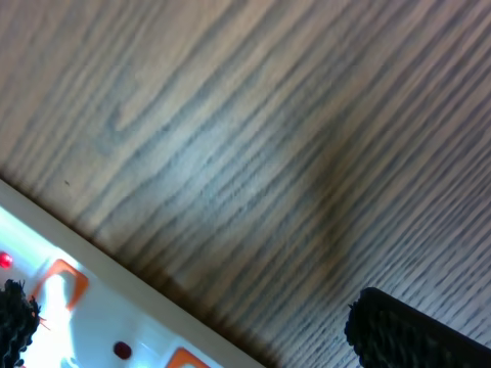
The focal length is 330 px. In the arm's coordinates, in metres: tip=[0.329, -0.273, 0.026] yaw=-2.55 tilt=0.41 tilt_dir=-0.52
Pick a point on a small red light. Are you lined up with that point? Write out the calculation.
Small red light: at (3, 259)
Where the gripper would land: (214, 267)
Gap right in the image ≈ -0.074 m
Gap up in the image ≈ 0.005 m
Image right, in the arm's axes = (cos(yaw), sin(yaw)) = (cos(-2.55), sin(-2.55)) = (-0.830, -0.558)
Image up, in the arm's axes = (-sin(yaw), cos(yaw)) = (0.558, -0.830)
Move = gap right * image right + gap up * image up = -0.074 * (-0.830, -0.558) + 0.005 * (0.558, -0.830) = (0.064, 0.037) m
New position = tip + move = (0.329, -0.273) + (0.064, 0.037) = (0.393, -0.236) m
Distance to move = sqrt(0.064^2 + 0.037^2) = 0.074 m
Lined up (within 0.02 m)? 0.074 >= 0.02, so no
